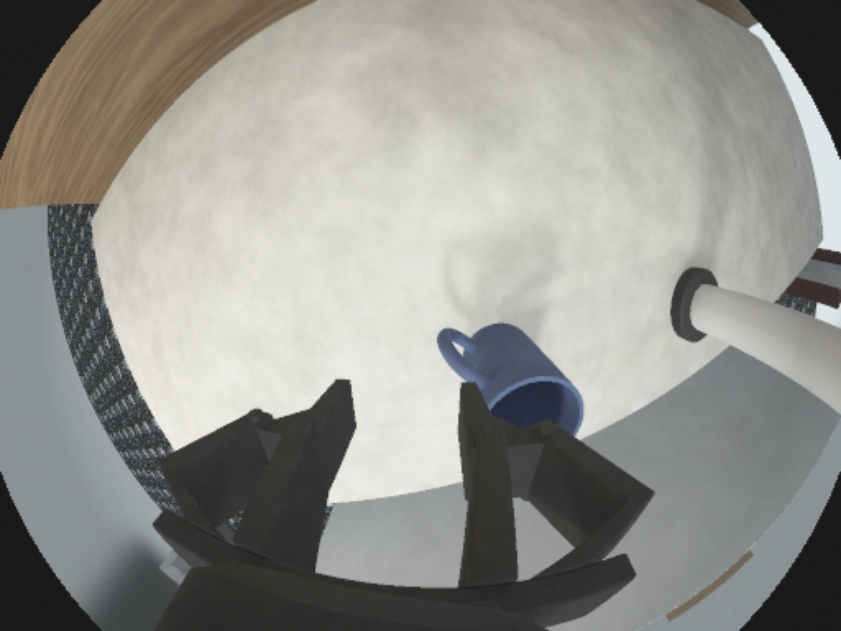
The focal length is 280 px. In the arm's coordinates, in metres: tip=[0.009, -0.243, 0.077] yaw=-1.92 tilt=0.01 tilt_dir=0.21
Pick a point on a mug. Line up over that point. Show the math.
Mug: at (513, 372)
Spot straight below the gripper: (424, 311)
Offset right in the image ~ 0.056 m
Offset up in the image ~ -0.014 m
Image right, in the arm's axes = (cos(yaw), sin(yaw)) = (cos(-1.92), sin(-1.92)) = (-0.342, -0.940)
Image up, in the arm's axes = (-sin(yaw), cos(yaw)) = (0.940, -0.342)
Move = offset right * image right + offset up * image up = 0.056 * (-0.342, -0.940) + (-0.014) * (0.940, -0.342) = (-0.032, -0.048) m
New position = tip + move = (0.009, -0.243) + (-0.032, -0.048) = (-0.023, -0.291) m
Distance to move = sqrt((-0.032)**2 + (-0.048)**2) = 0.058 m
Lined up to begin with (within 0.02 m)? 0.058 >= 0.02, so no
